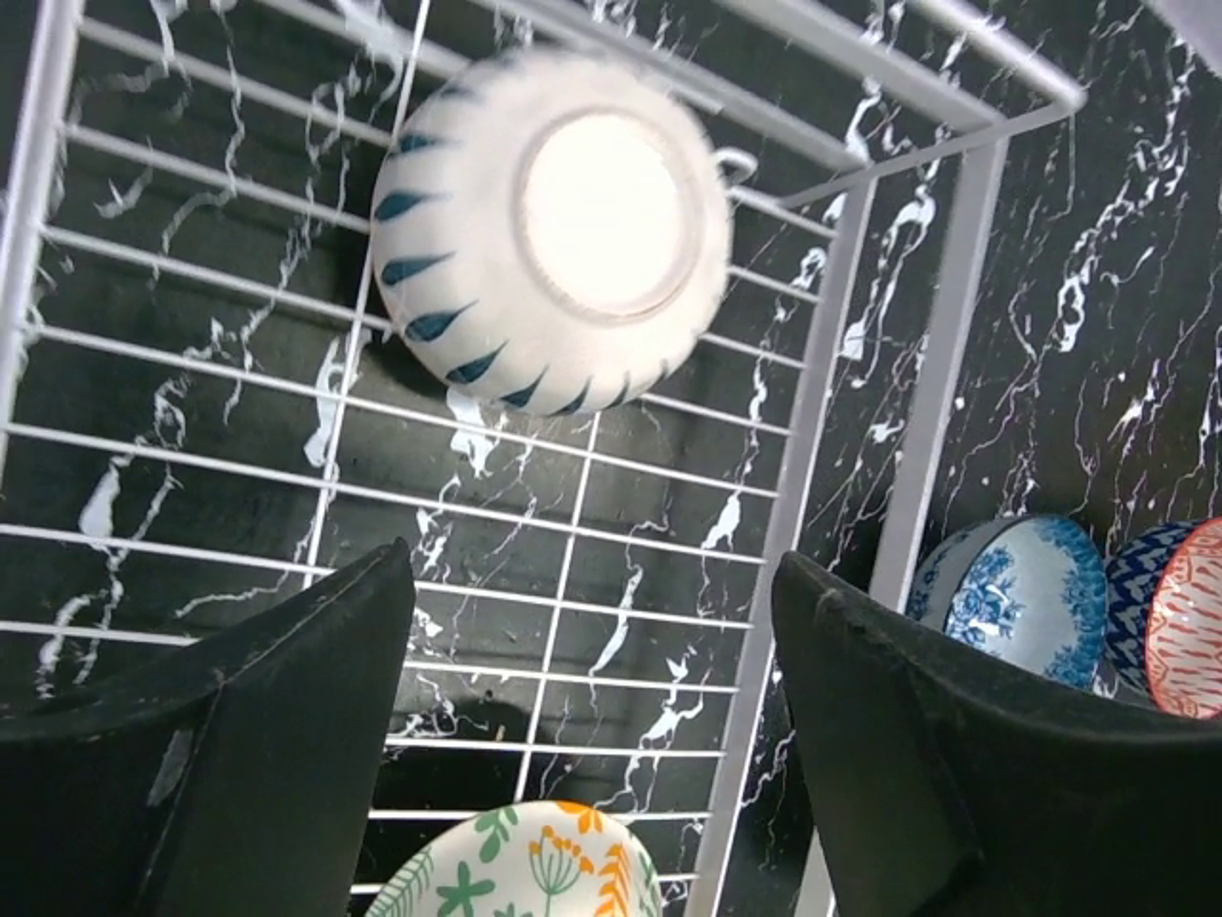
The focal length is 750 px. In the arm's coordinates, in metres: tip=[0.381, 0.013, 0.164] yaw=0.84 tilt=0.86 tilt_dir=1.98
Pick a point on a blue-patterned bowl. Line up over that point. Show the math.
Blue-patterned bowl: pixel (1012, 587)
Where the gripper would land: (423, 472)
Gap right in the picture ≈ 0.305 m
Gap up in the picture ≈ -0.075 m
Picture right, in the arm's axes = (cos(yaw), sin(yaw)) = (cos(0.84), sin(0.84)) = (0.667, 0.745)
Picture up, in the arm's axes = (-sin(yaw), cos(yaw)) = (-0.745, 0.667)
Move = gap right × picture right + gap up × picture up = 0.305 × (0.667, 0.745) + (-0.075) × (-0.745, 0.667) = (0.259, 0.177) m
Goal = tip + move = (0.381, 0.013) + (0.259, 0.177) = (0.640, 0.190) m
Length of the move = √(0.259² + 0.177²) = 0.314 m
Lined up before the move (within 0.02 m)? 0.314 ≥ 0.02, so no
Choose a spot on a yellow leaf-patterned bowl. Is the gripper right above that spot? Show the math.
Yellow leaf-patterned bowl: pixel (527, 858)
Where the gripper would land: (423, 472)
Gap right in the picture ≈ 0.017 m
Gap up in the picture ≈ -0.122 m
Picture right, in the arm's axes = (cos(yaw), sin(yaw)) = (cos(0.84), sin(0.84)) = (0.667, 0.745)
Picture up, in the arm's axes = (-sin(yaw), cos(yaw)) = (-0.745, 0.667)
Move = gap right × picture right + gap up × picture up = 0.017 × (0.667, 0.745) + (-0.122) × (-0.745, 0.667) = (0.102, -0.069) m
Goal = tip + move = (0.381, 0.013) + (0.102, -0.069) = (0.483, -0.056) m
Length of the move = √(0.102² + (-0.069)²) = 0.123 m
Lined up (within 0.02 m)? 0.123 ≥ 0.02, so no
